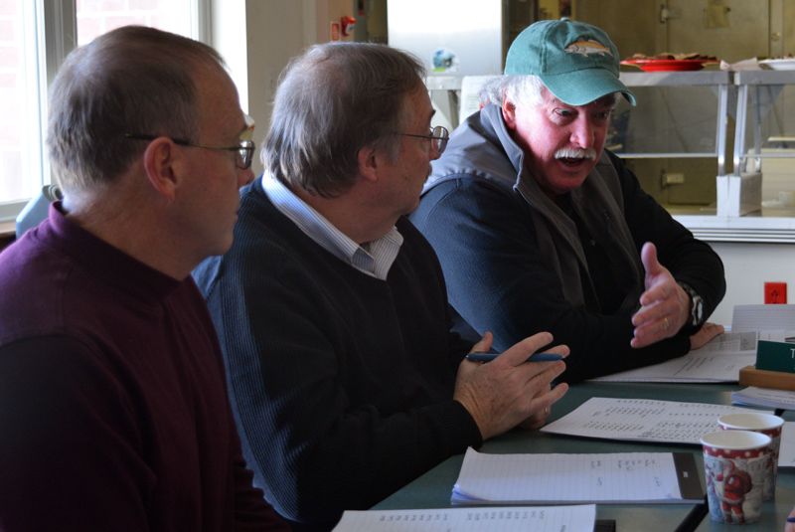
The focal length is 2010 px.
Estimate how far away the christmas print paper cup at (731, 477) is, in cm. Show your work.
Endpoints: (736, 430), (736, 524)
True span ≈ 11.1 cm
Span in the image = 524 − 430 = 94 px
Depth = focal length × true span ÷ span in the image = 2010 × 11.1 ÷ 94 = 237.4 cm
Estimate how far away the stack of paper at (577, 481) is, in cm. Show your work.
Endpoints: (457, 477), (698, 476)
True span ≈ 30.4 cm
Span in the image = √((698 − 457)² + (477 − 476)²) = 241 px
Depth = focal length × true span ÷ span in the image = 2010 × 30.4 ÷ 241 = 253.5 cm
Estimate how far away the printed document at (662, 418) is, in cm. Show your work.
Endpoints: (540, 430), (756, 410)
True span ≈ 29.8 cm
Span in the image = √((756 − 540)² + (430 − 410)²) = 217 px
Depth = focal length × true span ÷ span in the image = 2010 × 29.8 ÷ 217 = 276.0 cm
